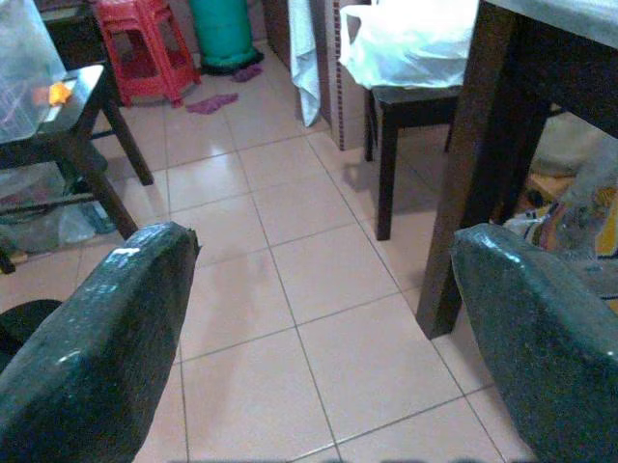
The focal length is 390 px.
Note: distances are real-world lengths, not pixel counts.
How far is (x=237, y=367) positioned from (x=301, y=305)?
209 millimetres

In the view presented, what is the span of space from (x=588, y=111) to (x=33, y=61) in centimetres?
112.0

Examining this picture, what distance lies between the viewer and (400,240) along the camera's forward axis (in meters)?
1.096

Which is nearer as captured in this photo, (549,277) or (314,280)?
(549,277)

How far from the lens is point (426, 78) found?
32.98 inches

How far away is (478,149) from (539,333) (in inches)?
19.93

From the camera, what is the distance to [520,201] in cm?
106.2

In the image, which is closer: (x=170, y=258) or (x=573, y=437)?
(x=573, y=437)

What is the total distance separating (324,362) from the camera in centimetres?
86.4

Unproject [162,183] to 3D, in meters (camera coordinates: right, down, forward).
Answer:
(-0.518, -0.158, 1.384)

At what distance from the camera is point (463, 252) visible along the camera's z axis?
95 millimetres

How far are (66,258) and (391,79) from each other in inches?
40.74

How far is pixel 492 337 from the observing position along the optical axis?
0.083 metres

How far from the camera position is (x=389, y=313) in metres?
0.933

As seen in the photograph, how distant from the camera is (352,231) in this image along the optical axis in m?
1.132

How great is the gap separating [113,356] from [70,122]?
1.026m

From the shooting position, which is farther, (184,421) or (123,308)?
(184,421)

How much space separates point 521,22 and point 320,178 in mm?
945

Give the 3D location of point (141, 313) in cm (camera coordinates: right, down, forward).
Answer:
(-3.0, 1.5, 6.9)

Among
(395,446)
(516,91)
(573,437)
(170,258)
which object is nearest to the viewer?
(573,437)

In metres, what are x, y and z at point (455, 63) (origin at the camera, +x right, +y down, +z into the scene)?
(0.298, -0.340, 0.806)

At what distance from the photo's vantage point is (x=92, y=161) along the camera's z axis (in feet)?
3.118

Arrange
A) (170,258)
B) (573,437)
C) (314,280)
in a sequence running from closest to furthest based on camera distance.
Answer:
(573,437)
(170,258)
(314,280)
